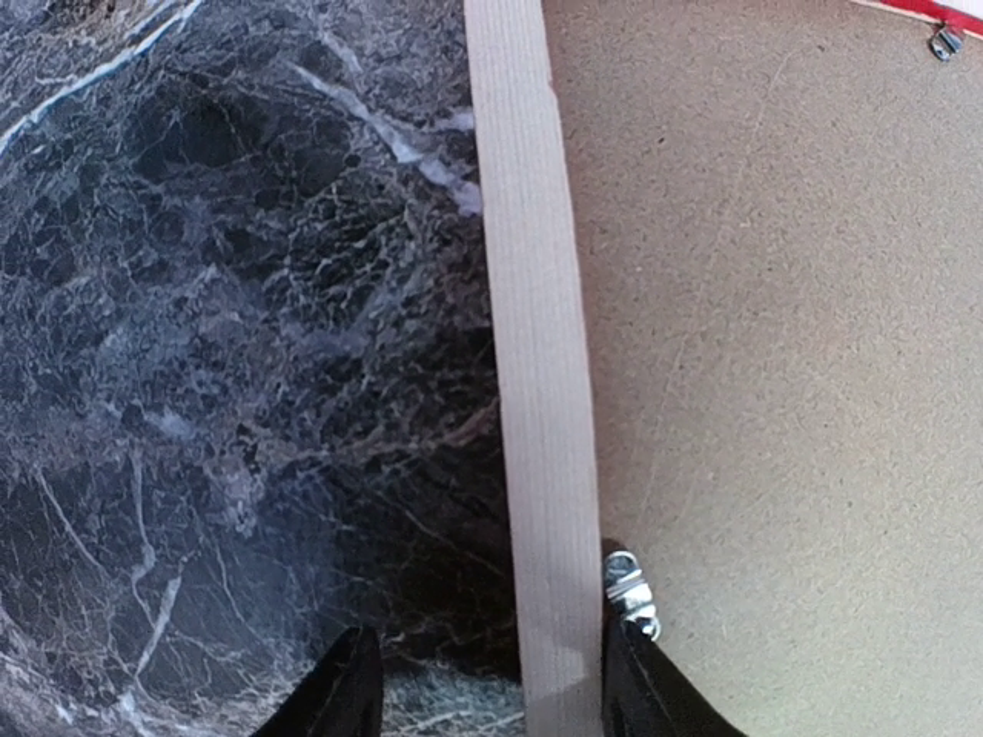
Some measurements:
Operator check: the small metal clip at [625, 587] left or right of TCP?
I'd say right.
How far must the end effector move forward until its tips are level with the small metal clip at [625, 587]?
Around 1.2 centimeters to go.
